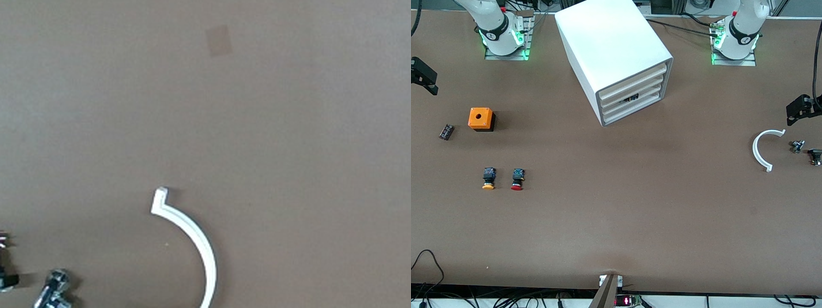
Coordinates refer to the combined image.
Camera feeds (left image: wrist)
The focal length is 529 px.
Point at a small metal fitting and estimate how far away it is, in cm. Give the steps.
Pixel: (52, 297)
Endpoints: (41, 292), (71, 306)
Apparent span = √((71 − 41)² + (306 − 292)²) = 33 px
Real span ≈ 3.7 cm
Depth = focal length × real span / apparent span = 529 × 3.7 / 33 = 59.3 cm
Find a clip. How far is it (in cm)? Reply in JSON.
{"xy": [209, 270], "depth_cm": 56.1}
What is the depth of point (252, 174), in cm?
56.2
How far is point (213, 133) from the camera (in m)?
0.560
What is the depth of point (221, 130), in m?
0.560
